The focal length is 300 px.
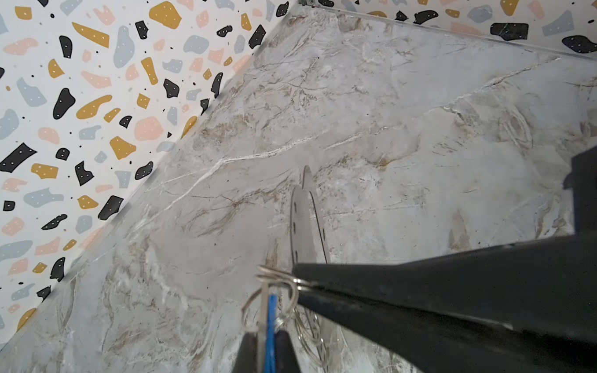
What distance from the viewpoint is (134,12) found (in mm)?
472

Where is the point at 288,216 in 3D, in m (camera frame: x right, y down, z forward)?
(-0.020, 0.046, 0.487)

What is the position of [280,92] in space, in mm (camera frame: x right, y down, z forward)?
(-41, -182, 614)

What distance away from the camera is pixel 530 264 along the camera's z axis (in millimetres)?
67

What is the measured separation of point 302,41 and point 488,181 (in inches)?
17.65

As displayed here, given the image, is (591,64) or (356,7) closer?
(591,64)

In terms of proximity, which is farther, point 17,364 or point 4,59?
point 17,364

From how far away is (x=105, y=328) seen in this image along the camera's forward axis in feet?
1.544

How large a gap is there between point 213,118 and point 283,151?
0.194 meters

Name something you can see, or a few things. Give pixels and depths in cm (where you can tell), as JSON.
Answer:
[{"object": "marble table", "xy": [392, 111], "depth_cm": 52.9}, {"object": "ring links", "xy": [293, 286]}]

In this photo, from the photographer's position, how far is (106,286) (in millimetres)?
507

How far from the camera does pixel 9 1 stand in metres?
0.345

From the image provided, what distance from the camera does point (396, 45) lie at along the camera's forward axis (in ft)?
1.941

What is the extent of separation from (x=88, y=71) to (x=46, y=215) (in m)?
0.258

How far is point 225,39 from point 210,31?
4.4 centimetres

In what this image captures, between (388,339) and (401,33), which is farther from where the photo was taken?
(401,33)

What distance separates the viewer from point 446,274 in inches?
2.91

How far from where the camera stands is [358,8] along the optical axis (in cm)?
71.8
